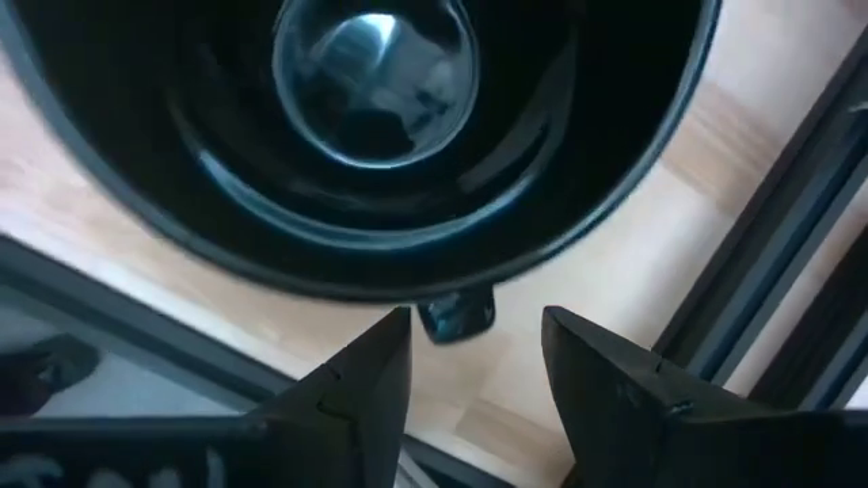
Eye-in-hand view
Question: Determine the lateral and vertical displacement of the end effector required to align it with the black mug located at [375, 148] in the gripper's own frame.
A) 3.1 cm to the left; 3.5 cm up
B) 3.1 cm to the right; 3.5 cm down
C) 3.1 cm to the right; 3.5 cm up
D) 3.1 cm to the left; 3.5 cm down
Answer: A) 3.1 cm to the left; 3.5 cm up

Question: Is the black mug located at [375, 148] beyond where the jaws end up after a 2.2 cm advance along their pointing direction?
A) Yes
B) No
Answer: A) Yes

